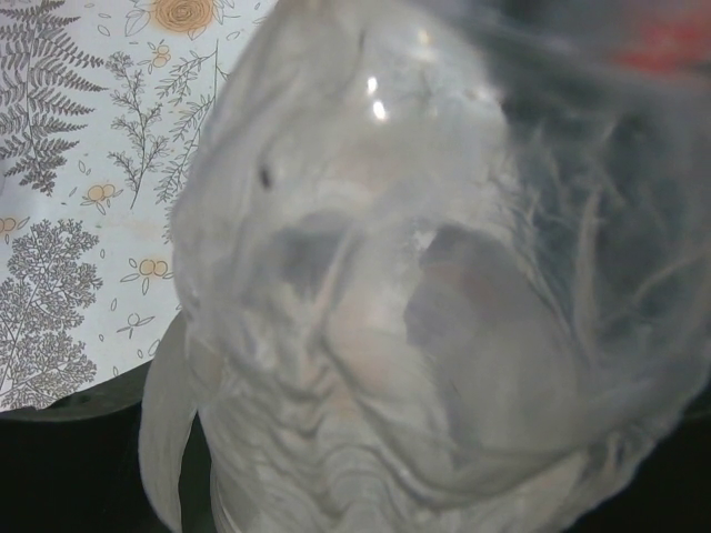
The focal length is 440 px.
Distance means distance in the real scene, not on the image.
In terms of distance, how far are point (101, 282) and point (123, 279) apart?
1.3cm

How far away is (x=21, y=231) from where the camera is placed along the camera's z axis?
25.9 cm

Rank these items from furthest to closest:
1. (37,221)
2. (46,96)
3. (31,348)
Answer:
1. (46,96)
2. (37,221)
3. (31,348)

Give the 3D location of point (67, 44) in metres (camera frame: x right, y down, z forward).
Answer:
(-0.195, -0.157, 0.300)

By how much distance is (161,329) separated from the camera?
24.6 centimetres

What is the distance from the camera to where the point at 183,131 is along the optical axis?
285 mm

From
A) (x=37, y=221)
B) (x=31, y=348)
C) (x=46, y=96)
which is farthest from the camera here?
(x=46, y=96)

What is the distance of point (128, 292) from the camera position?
251 mm

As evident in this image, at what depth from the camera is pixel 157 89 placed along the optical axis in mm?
293

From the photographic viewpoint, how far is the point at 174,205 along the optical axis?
267 millimetres

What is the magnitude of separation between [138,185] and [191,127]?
0.052 m

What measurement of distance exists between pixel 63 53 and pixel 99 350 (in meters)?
0.211

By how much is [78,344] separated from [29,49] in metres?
0.214

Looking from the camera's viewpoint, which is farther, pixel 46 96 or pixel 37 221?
pixel 46 96

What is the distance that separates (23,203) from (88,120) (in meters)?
0.067

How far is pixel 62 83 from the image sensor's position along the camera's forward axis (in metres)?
0.291

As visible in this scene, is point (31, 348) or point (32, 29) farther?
point (32, 29)

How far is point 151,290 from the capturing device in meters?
0.252

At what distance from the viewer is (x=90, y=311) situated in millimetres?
247

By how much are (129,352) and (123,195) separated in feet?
0.320

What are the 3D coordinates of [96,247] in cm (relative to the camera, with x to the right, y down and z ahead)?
(-15.0, -1.4, 25.8)

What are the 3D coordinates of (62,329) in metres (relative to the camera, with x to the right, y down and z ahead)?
(-0.160, 0.033, 0.243)

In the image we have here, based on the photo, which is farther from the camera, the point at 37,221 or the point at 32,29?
the point at 32,29
